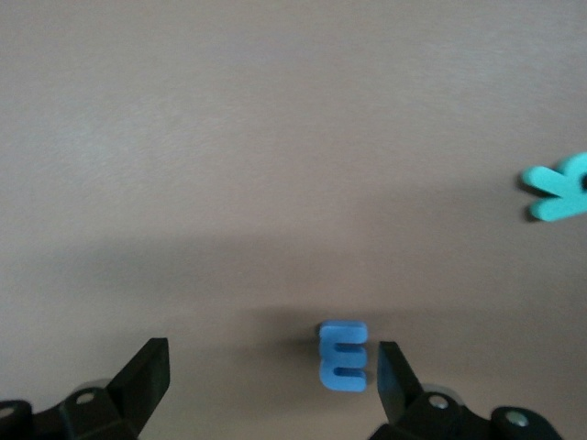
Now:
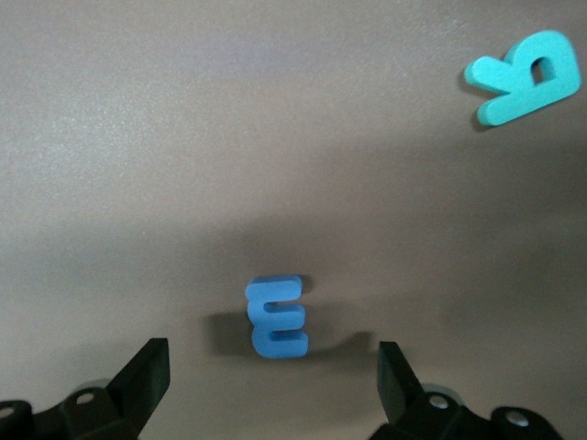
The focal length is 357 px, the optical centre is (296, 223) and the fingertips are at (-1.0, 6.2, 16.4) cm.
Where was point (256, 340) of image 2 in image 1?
[322, 373]
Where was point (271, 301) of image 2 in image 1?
[341, 342]
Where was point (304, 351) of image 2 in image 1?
[362, 388]
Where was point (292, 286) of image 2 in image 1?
[359, 332]
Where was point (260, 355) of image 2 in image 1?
[324, 385]
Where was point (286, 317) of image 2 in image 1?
[351, 357]
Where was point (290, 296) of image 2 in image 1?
[357, 340]
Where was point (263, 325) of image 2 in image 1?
[330, 361]
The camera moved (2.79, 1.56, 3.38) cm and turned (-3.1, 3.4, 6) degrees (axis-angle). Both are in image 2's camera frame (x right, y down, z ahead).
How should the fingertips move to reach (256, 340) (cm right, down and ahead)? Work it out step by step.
In image 1: (322, 373)
Lens distortion: small
Corrected for the turn = (322, 373) rotated by (3.1, -3.4, -6) degrees = (315, 348)
Parallax in x = 315 - 256 = 59 px
Pixels from centre = 315 - 296 = 19 px
Depth = (focal length * move right - pixels from centre * move ahead) / parallax = (357 * 2.79 - 19 * 3.38) / 59 = (996.03 - 64.22) / 59 = 931.81 / 59 = 15.8 cm
Right of the camera = (x - centre x) * depth / focal length = (256 - 296) * 15.8 / 357 = -1.8 cm
Down from the camera = (y - centre y) * depth / focal length = (340 - 223) * 15.8 / 357 = 5.2 cm
From the fingertips = (right, down, depth) - fingertips = (-1.8, 5.2, 15.8) - (-1.0, 6.2, 16.4) = (-0.8, -1.0, -0.6) cm
Would the fingertips close on that exact spot? maybe
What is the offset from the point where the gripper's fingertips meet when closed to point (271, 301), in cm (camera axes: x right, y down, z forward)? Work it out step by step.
In image 1: (341, 342)
Lens distortion: small
Corrected for the turn = (341, 342) rotated by (3.1, -3.4, -6) degrees = (330, 316)
Parallax in x = 330 - 271 = 59 px
Pixels from centre = 330 - 296 = 34 px
Depth = (focal length * move right - pixels from centre * move ahead) / parallax = (357 * 2.79 - 34 * 3.38) / 59 = (996.03 - 114.92) / 59 = 881.11 / 59 = 14.9 cm
Right of the camera = (x - centre x) * depth / focal length = (271 - 296) * 14.9 / 357 = -1.0 cm
Down from the camera = (y - centre y) * depth / focal length = (301 - 223) * 14.9 / 357 = 3.3 cm
From the fingertips = (right, down, depth) - fingertips = (-1.0, 3.3, 14.9) - (-1.0, 6.2, 16.4) = (0.0, -2.9, -1.5) cm
Would the fingertips close on that exact spot? no
